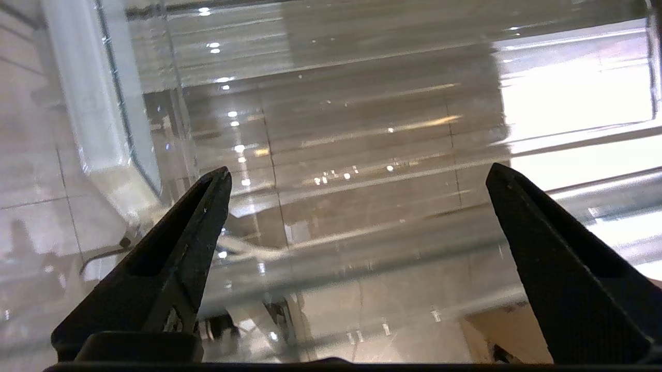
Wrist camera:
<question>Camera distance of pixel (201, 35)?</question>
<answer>Roughly 277 millimeters</answer>
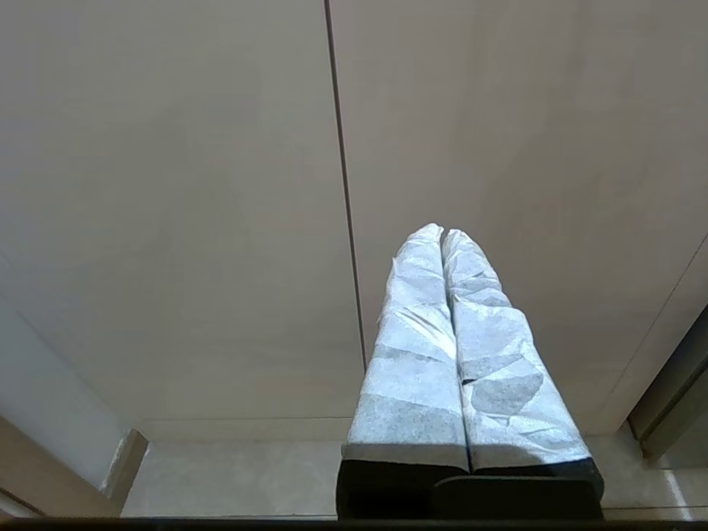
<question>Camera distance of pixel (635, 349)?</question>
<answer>Roughly 770 millimeters</answer>
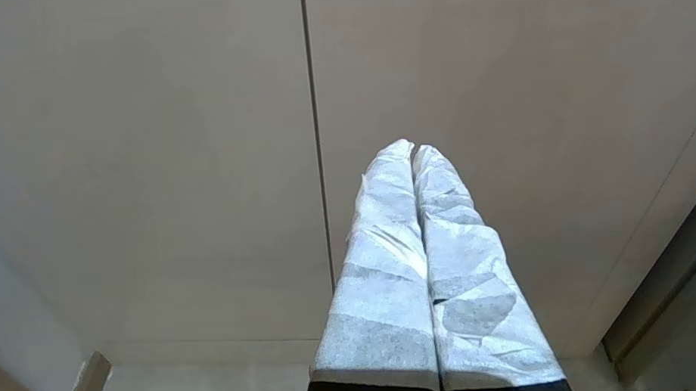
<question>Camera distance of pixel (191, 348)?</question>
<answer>Roughly 1030 millimeters</answer>
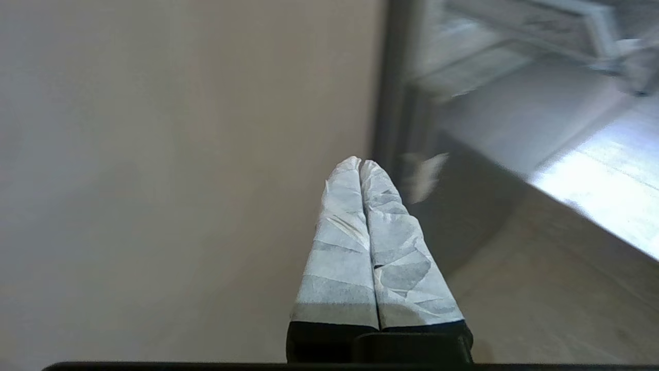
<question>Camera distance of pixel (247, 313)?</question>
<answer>Roughly 584 millimeters</answer>
